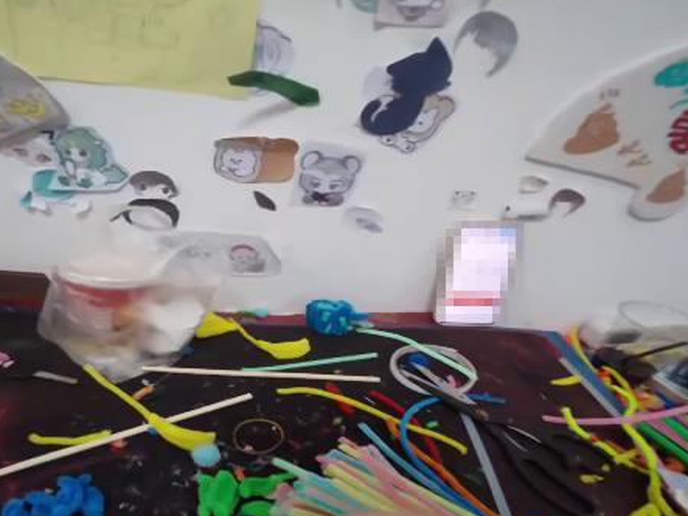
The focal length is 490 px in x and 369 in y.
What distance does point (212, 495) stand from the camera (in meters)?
0.308

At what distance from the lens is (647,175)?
22.73 inches

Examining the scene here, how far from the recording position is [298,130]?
0.475 m

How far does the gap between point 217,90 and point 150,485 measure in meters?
0.429

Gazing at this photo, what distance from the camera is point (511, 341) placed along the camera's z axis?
59.5 cm

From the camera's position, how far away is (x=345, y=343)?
53.5cm

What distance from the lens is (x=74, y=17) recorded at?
38.3 cm

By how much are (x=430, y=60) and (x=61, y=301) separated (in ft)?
1.366

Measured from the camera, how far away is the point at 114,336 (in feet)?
1.305

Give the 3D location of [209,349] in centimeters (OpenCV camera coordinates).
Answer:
(-13.8, 12.4, 48.0)

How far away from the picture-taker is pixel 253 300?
595mm

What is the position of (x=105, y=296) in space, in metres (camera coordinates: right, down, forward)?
(-0.194, 0.041, 0.375)

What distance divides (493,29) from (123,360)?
0.497 meters

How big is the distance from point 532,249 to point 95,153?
49.8cm

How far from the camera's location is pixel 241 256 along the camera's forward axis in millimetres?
554

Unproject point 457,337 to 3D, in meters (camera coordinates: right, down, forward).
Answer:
(0.127, 0.123, 0.580)

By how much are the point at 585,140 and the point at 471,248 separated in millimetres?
174
